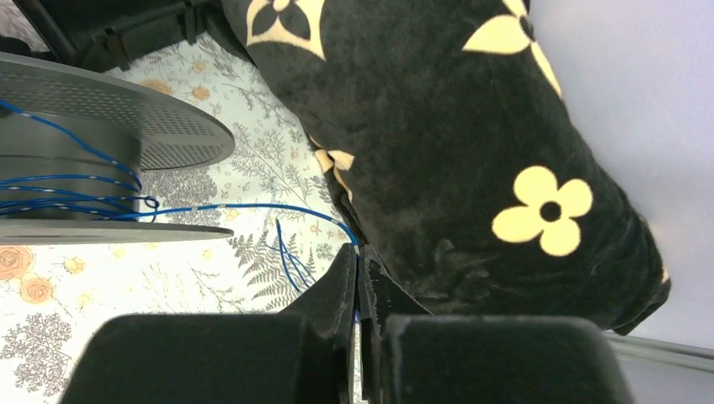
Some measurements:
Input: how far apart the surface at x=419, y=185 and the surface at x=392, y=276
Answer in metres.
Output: About 0.15 m
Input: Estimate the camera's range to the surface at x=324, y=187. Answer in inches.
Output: About 21 in
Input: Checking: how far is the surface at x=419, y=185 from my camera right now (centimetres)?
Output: About 39 cm
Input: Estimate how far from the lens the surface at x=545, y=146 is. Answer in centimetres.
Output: About 37 cm
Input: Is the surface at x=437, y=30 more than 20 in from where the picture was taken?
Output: No
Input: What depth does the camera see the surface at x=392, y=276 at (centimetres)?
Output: About 49 cm
